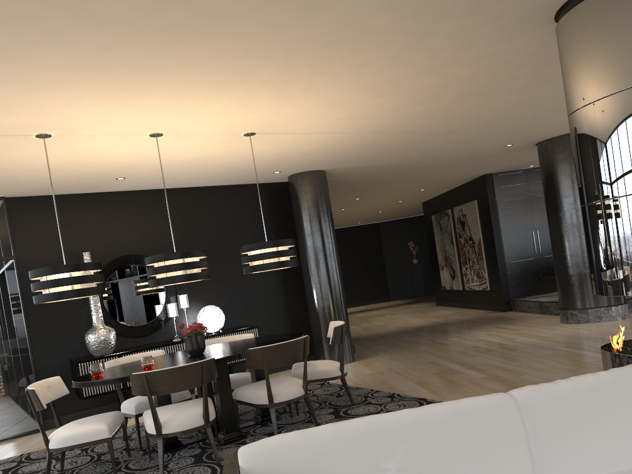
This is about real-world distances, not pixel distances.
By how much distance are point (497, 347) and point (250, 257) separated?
3.83 m

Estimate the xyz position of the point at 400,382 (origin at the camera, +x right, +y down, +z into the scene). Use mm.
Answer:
(928, 1586, 5941)

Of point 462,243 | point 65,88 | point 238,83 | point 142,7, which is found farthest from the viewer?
point 462,243

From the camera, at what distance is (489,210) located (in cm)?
1096

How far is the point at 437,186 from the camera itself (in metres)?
11.8

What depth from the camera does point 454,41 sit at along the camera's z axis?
3921mm

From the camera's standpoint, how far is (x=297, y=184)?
7.79 meters

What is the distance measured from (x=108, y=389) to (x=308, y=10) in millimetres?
4765

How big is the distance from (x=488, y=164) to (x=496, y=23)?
636 centimetres

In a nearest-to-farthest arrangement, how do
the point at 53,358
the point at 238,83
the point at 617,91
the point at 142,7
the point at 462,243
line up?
the point at 142,7 < the point at 617,91 < the point at 238,83 < the point at 53,358 < the point at 462,243

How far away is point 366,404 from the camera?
202 inches

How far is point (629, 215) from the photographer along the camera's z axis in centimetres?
326

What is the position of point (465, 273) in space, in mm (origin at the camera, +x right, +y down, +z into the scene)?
(3347, 825, 12397)

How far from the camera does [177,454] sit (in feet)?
14.5

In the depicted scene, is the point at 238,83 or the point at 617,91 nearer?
the point at 617,91

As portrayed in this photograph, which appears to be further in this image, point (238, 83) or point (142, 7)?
point (238, 83)

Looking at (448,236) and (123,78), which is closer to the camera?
(123,78)

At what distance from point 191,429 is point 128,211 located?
3.85 m

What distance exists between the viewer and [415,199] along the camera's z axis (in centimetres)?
1370

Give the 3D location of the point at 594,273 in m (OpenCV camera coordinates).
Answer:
(1.80, 0.24, 3.58)

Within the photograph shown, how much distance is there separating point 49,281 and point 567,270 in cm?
696

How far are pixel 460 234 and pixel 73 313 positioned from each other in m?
8.49

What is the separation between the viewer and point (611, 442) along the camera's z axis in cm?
183
